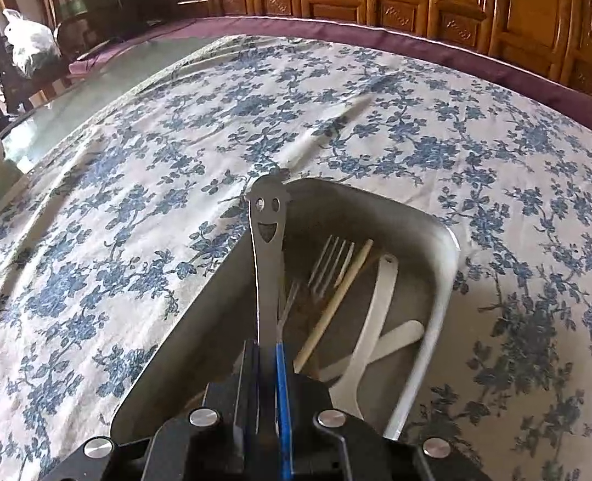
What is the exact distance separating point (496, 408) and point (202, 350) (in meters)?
0.191

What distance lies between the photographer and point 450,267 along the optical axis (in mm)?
182

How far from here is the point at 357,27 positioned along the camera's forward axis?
0.970 meters

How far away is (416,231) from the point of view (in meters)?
0.208

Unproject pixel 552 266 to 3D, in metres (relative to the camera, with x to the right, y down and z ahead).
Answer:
(0.226, 0.017, 0.233)

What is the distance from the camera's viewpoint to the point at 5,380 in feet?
0.610

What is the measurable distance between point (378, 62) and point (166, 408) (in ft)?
1.804

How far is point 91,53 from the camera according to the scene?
112.4 centimetres

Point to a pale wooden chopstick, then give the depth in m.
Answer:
[334,304], 0.203 m

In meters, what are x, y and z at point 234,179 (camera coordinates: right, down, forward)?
(-0.058, -0.058, 0.314)

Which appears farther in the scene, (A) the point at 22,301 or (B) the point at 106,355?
(A) the point at 22,301

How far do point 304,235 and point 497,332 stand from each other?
0.523ft

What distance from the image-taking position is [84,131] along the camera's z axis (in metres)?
0.423

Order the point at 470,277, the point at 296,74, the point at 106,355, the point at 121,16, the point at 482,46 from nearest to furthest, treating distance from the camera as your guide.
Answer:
the point at 106,355 → the point at 470,277 → the point at 296,74 → the point at 482,46 → the point at 121,16

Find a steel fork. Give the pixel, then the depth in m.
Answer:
(332, 256), 0.232 m

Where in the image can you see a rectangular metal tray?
(433, 316)

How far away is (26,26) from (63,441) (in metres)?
1.971

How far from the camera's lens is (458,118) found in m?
0.375

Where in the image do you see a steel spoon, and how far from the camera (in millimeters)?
(265, 249), 148 millimeters

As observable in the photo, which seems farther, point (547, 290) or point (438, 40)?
point (438, 40)

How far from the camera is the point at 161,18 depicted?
1.357 m
